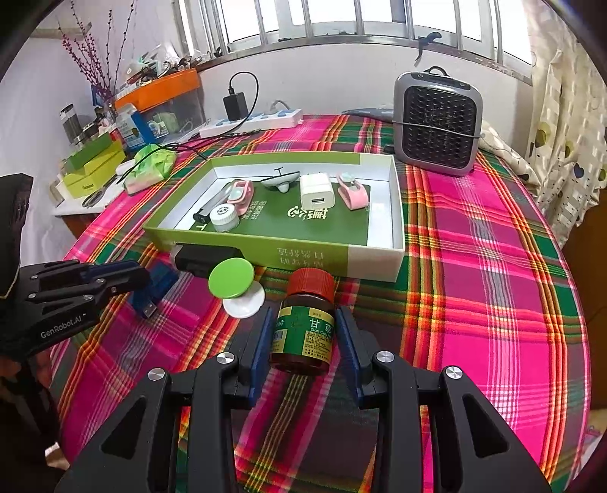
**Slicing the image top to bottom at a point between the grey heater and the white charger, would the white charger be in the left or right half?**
left

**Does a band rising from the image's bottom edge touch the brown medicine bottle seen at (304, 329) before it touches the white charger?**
yes

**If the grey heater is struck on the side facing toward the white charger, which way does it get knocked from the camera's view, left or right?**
right

